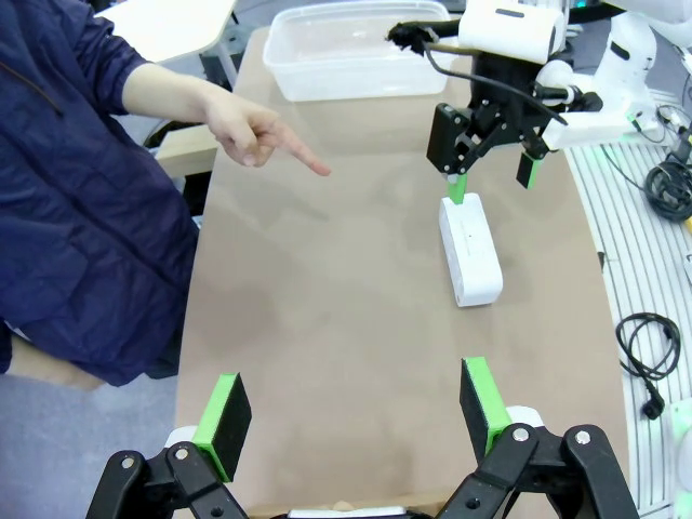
Q: Say the depth of the point at (535, 302). Report lengths in metres. Round it. Leave out the unit.
A: 0.48
Q: Next, the distance between the point at (363, 362) and the point at (560, 334). Report lengths in metres. Round it. Leave out the unit.
A: 0.26
Q: If you stretched a string from the point at (338, 228) straight to the point at (208, 295), how long would it be, in metres? Round it. Leave out the unit.
A: 0.21
Q: Is the point at (338, 228) further away from the camera than the point at (560, 334)?
A: yes
